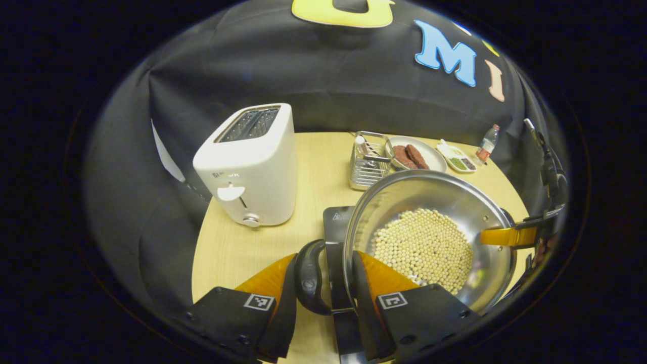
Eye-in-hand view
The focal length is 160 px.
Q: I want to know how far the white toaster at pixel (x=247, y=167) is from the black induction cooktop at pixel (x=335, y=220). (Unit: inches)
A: roughly 6.2 inches
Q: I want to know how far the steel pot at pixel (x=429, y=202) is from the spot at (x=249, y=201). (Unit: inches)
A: roughly 11.6 inches
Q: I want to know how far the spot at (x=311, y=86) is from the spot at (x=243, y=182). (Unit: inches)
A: roughly 15.7 inches
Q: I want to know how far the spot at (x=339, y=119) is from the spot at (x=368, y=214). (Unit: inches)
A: roughly 16.8 inches
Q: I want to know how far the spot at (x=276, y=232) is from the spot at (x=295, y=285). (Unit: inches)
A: roughly 7.9 inches
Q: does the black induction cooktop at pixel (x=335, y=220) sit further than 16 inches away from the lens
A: no
